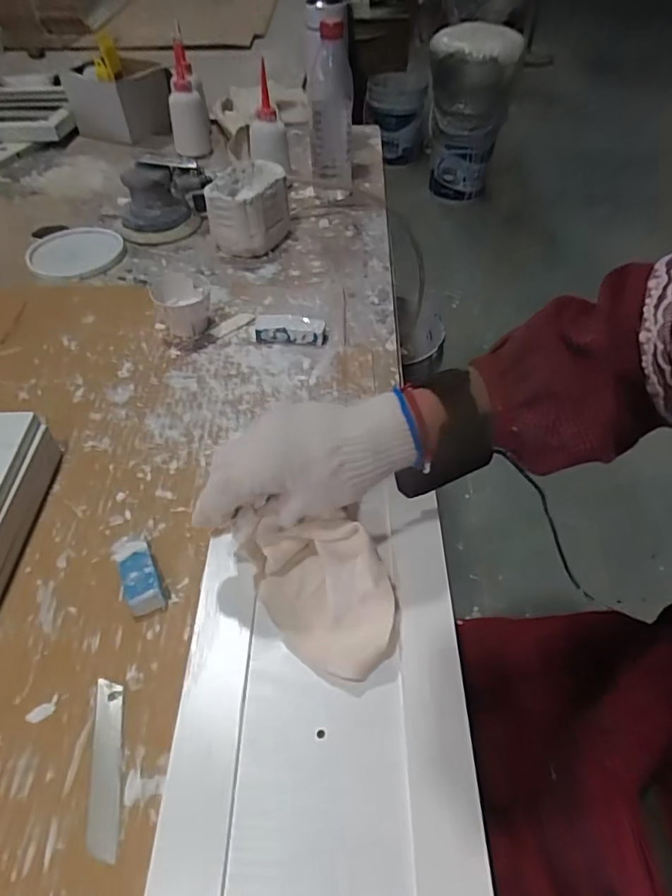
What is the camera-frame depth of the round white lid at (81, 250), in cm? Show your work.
Opposite edges: (25, 261), (125, 246)
Physical size across the line of sight: about 13.7 cm
Size in pixels = sqrt((125 - 25)^2 + (261 - 246)^2) = 101 px
Focal length: about 560 px
Depth = focal length * physical size / size in pixels = 560 * 13.7 / 101 = 76.0 cm
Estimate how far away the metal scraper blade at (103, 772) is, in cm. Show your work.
Opposite edges: (112, 682), (101, 861)
Physical size across the line of sight: about 10.8 cm
Size in pixels = sqrt((112 - 101)^2 + (861 - 682)^2) = 179 px
Depth = focal length * physical size / size in pixels = 560 * 10.8 / 179 = 33.8 cm
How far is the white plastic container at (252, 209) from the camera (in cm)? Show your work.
Opposite edges: (247, 161), (247, 258)
Physical size across the line of sight: about 13.1 cm
Size in pixels = 258 - 161 = 97 px
Depth = focal length * physical size / size in pixels = 560 * 13.1 / 97 = 75.6 cm
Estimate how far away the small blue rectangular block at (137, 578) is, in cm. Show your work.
Opposite edges: (123, 539), (151, 614)
Physical size across the line of sight: about 5.9 cm
Size in pixels = sqrt((151 - 123)^2 + (614 - 539)^2) = 80 px
Depth = focal length * physical size / size in pixels = 560 * 5.9 / 80 = 41.3 cm
